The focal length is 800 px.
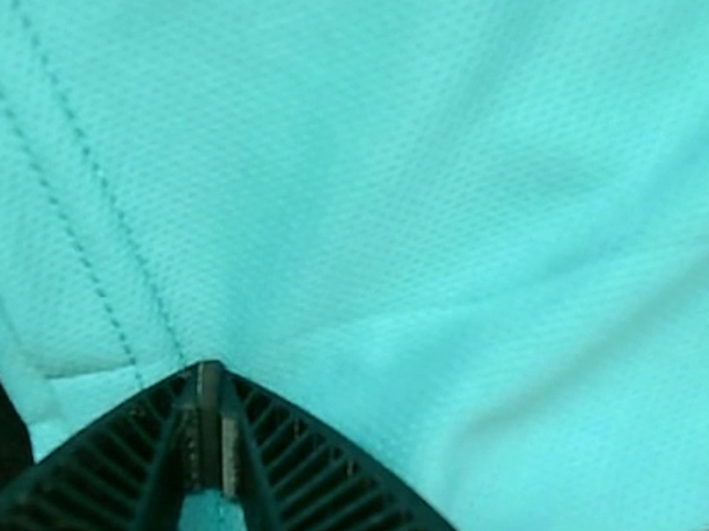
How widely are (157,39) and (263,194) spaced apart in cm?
3.0

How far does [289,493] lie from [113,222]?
5.3 centimetres

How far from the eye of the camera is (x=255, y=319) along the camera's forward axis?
0.134 metres

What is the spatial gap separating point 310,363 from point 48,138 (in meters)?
0.056

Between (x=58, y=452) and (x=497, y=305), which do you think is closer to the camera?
(x=58, y=452)

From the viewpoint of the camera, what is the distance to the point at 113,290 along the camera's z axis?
0.416ft

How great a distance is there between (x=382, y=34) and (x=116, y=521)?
83 mm

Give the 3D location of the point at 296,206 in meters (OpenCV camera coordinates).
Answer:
(-0.010, -0.010, 0.132)

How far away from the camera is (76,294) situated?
0.413ft

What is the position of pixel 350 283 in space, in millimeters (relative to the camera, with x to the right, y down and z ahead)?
(-1, 3, 136)

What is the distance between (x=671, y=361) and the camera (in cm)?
15.2

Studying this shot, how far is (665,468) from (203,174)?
0.099m

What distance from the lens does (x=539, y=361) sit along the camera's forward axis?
0.143m

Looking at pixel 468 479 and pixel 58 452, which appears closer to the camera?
pixel 58 452

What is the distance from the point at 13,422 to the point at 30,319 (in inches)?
0.86

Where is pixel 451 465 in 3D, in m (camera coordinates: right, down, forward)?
(0.017, 0.035, 0.143)

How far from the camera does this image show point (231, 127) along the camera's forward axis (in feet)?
0.422

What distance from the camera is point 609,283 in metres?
0.143

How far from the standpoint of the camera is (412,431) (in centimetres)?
14.0

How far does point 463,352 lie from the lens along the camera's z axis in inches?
5.53
